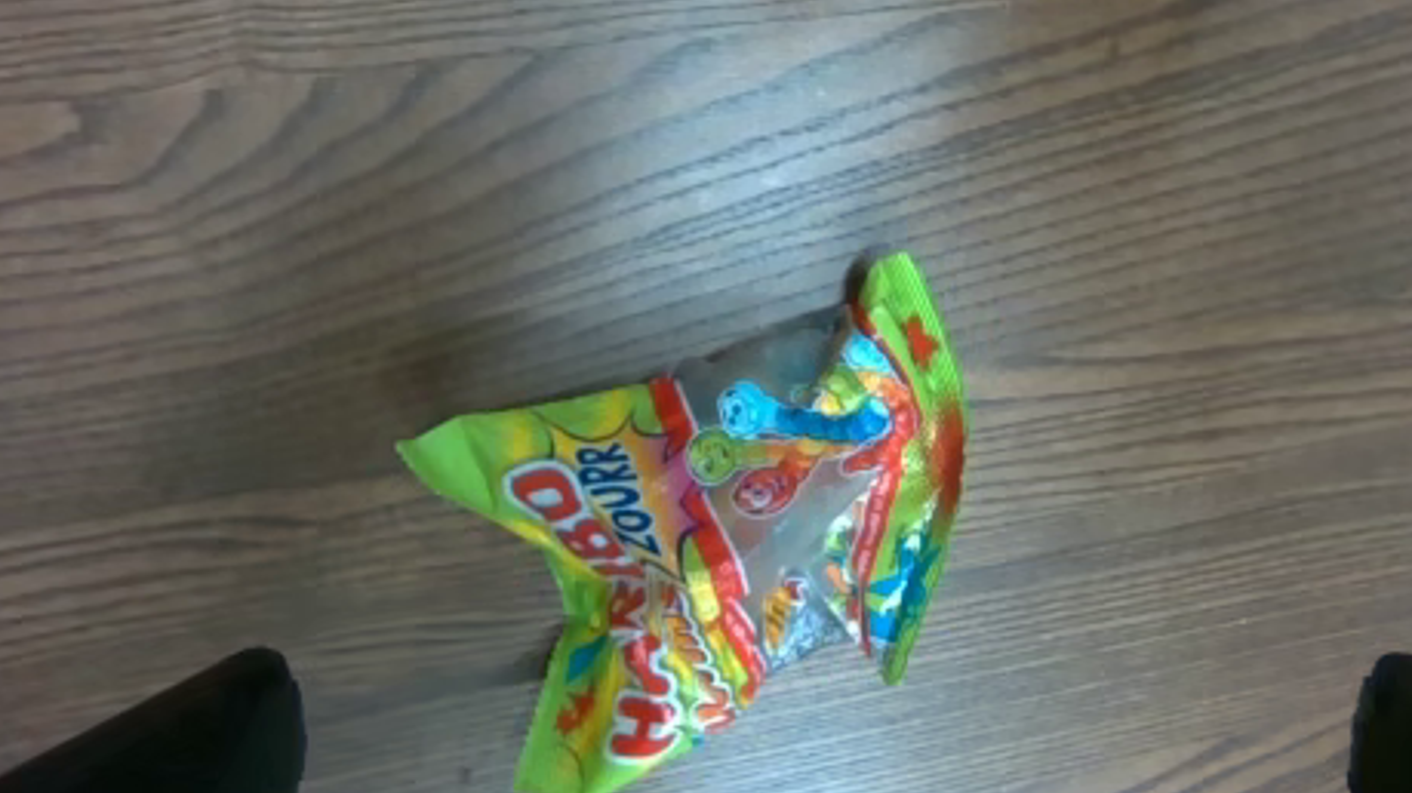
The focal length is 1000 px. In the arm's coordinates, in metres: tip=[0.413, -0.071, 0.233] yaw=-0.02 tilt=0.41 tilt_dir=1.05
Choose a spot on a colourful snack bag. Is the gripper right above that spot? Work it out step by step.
Colourful snack bag: pixel (730, 493)
Going straight down, the gripper lands at: (671, 401)
Error right in the picture ≈ 0.015 m
Error up in the picture ≈ -0.025 m
Picture right, in the arm's axes = (cos(yaw), sin(yaw)) = (cos(-0.02), sin(-0.02)) = (1.000, -0.020)
Picture up, in the arm's axes = (-sin(yaw), cos(yaw)) = (0.020, 1.000)
Move = error right × picture right + error up × picture up = 0.015 × (1.000, -0.020) + (-0.025) × (0.020, 1.000) = (0.014, -0.025) m
Target = tip + move = (0.413, -0.071) + (0.014, -0.025) = (0.427, -0.096) m
Distance to move = √(0.014² + (-0.025)²) = 0.029 m
Lined up (within 0.02 m)? 0.029 ≥ 0.02, so no
